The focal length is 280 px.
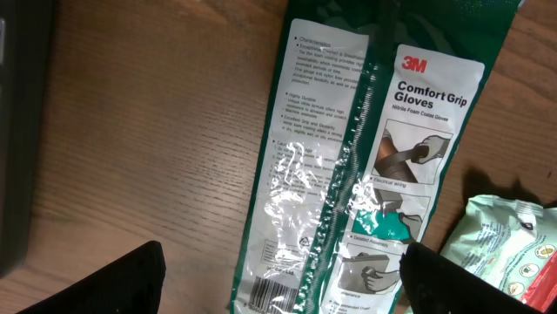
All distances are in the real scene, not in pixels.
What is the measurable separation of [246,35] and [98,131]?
5.28 inches

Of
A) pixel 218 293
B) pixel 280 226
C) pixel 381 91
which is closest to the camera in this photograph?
pixel 381 91

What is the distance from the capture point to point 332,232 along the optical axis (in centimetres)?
20.8

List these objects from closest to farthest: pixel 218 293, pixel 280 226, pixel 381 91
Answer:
pixel 381 91, pixel 280 226, pixel 218 293

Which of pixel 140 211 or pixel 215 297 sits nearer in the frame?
pixel 140 211

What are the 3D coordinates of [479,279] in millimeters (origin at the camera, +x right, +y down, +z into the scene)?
(47, 29, 66)

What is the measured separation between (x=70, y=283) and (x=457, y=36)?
1.205 feet

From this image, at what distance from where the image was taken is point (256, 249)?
223mm

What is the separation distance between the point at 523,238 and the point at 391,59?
15.8 cm

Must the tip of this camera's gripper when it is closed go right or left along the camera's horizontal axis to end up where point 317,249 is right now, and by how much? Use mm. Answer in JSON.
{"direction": "right", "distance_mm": 28}

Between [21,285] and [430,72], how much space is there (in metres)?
0.39

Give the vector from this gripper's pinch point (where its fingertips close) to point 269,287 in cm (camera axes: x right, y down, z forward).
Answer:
(-0.8, 7.1, 13.2)

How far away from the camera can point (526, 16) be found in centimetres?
18.0

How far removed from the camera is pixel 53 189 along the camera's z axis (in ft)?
0.76

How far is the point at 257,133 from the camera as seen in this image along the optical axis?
0.21m

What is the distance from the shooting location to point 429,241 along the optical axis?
0.23 m

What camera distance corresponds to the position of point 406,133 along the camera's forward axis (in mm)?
187

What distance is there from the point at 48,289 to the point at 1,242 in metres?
0.08

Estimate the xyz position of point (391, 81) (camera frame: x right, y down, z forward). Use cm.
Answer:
(7.0, -4.8, 18.0)

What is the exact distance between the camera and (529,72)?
18.9cm

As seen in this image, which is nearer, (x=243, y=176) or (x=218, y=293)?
(x=243, y=176)

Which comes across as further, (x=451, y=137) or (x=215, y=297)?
(x=215, y=297)

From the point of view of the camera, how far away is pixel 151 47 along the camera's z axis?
0.20 meters

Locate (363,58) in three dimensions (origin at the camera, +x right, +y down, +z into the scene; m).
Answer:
(0.052, -0.062, 0.178)

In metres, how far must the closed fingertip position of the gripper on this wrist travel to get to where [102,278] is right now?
0.05

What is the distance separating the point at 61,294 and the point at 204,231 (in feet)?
0.58

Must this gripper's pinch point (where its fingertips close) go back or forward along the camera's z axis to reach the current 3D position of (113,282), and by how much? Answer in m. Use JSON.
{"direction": "back", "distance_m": 0.025}
